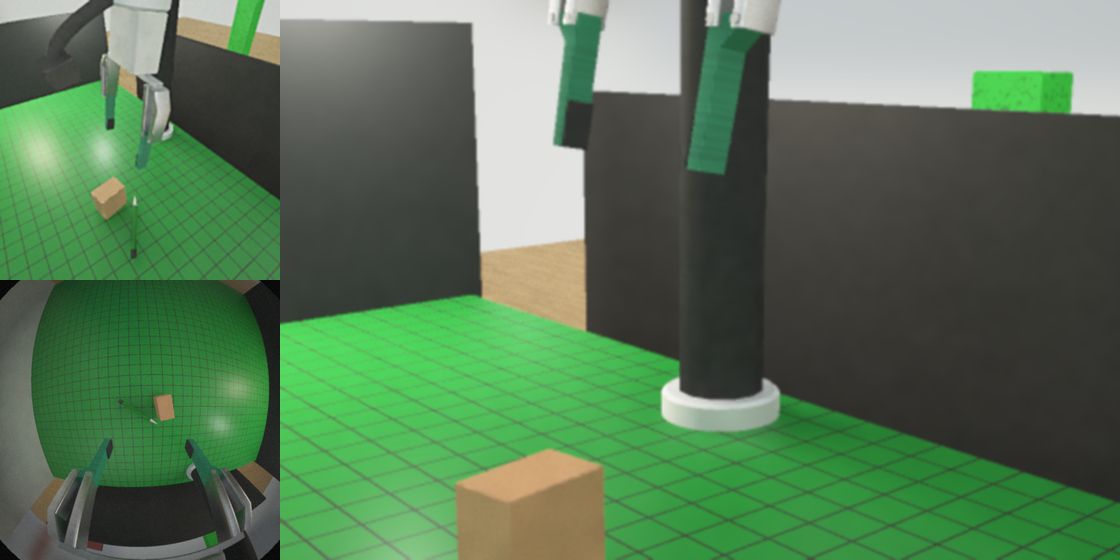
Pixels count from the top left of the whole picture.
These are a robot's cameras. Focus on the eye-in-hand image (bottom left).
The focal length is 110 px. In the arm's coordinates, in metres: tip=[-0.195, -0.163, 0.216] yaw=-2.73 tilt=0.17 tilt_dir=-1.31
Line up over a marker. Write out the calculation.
Marker: pixel (136, 411)
Going straight down, the gripper lands at: (143, 412)
Offset right in the image ~ -0.022 m
Offset up in the image ~ 0.007 m
Image right, in the arm's axes = (cos(yaw), sin(yaw)) = (cos(-2.73), sin(-2.73)) = (-0.916, -0.400)
Image up, in the arm's axes = (-sin(yaw), cos(yaw)) = (0.400, -0.916)
Move = offset right * image right + offset up * image up = -0.022 * (-0.916, -0.400) + 0.007 * (0.400, -0.916) = (0.023, 0.002) m
New position = tip + move = (-0.195, -0.163) + (0.023, 0.002) = (-0.172, -0.161) m
Distance to move = sqrt(0.023**2 + 0.002**2) = 0.023 m
Lined up already (within 0.02 m)? 0.023 >= 0.02, so no
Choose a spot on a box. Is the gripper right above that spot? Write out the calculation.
Box: pixel (164, 407)
Going straight down, the gripper lands at: (143, 412)
Offset right in the image ~ 0.051 m
Offset up in the image ~ 0.027 m
Image right, in the arm's axes = (cos(yaw), sin(yaw)) = (cos(-2.73), sin(-2.73)) = (-0.916, -0.400)
Image up, in the arm's axes = (-sin(yaw), cos(yaw)) = (0.400, -0.916)
Move = offset right * image right + offset up * image up = 0.051 * (-0.916, -0.400) + 0.027 * (0.400, -0.916) = (-0.036, -0.045) m
New position = tip + move = (-0.195, -0.163) + (-0.036, -0.045) = (-0.231, -0.208) m
Distance to move = sqrt((-0.036)**2 + (-0.045)**2) = 0.058 m
Lined up (within 0.02 m)? 0.058 >= 0.02, so no
